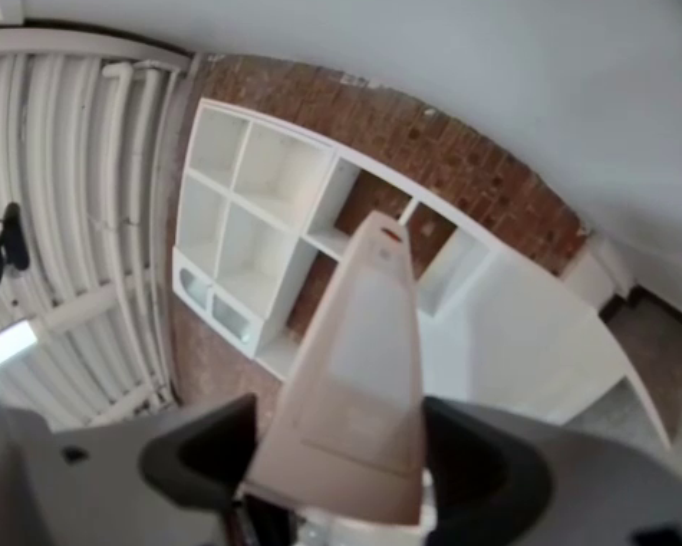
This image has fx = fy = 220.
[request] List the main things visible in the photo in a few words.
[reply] Pale tapered object, gripper, white shelving unit, brick wall, pipes, ceiling light
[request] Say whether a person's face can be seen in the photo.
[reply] No, no face is visible.
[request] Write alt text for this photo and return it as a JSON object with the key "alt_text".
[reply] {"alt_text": "Tilted wide-angle view of a pale tapered object held in a gripper, with a white shelving unit against a brick wall behind it."}
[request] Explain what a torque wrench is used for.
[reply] A torque wrench is used to tighten a bolt or nut to a specific torque.
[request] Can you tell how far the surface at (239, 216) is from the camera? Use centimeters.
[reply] About 84.7 centimeters
